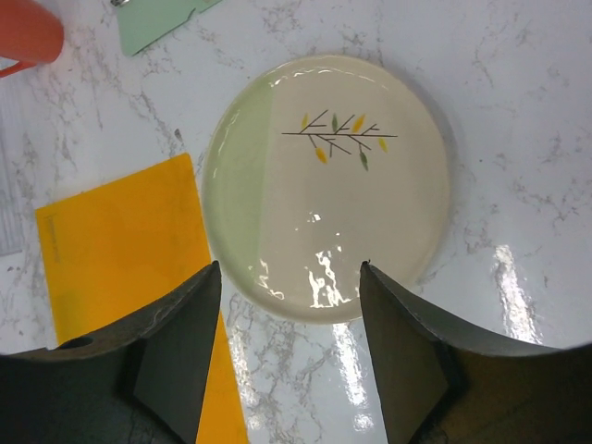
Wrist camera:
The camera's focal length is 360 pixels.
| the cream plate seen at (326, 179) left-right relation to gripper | Right. |
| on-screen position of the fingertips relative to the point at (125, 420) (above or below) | Above. |
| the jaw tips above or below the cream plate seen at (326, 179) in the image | Below. |
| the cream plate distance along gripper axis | 13.4 centimetres. |
